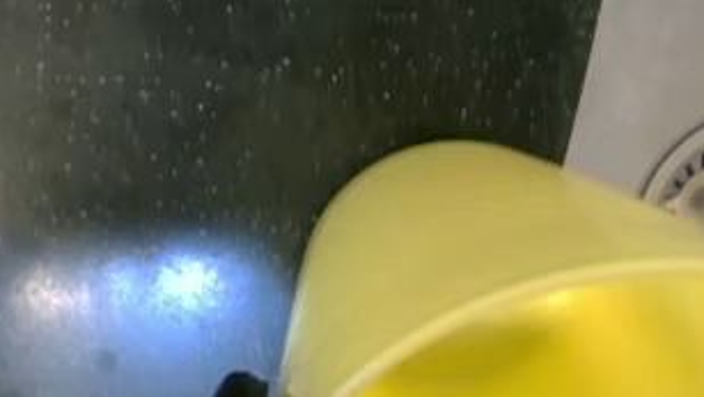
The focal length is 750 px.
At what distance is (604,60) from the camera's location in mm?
161

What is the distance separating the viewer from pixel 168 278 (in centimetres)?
14.7

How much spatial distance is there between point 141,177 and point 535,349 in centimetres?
8.0

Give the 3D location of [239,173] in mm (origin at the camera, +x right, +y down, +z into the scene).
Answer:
(-23, -5, 146)

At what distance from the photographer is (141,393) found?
15.2 cm

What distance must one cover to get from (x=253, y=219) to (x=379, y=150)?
0.03 m

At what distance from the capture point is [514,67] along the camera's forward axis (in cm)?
15.6

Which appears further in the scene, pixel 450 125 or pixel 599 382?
pixel 450 125

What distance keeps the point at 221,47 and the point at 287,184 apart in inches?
1.19

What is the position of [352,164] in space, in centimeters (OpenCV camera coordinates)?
(-0.1, -0.7, 15.2)

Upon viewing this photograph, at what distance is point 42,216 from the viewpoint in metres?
0.14

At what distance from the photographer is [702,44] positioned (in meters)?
0.17

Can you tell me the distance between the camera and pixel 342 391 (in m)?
0.08

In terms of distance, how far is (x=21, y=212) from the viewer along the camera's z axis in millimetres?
136

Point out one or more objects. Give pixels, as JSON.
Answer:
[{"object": "yellow cup", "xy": [622, 377]}]

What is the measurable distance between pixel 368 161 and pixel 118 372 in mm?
68
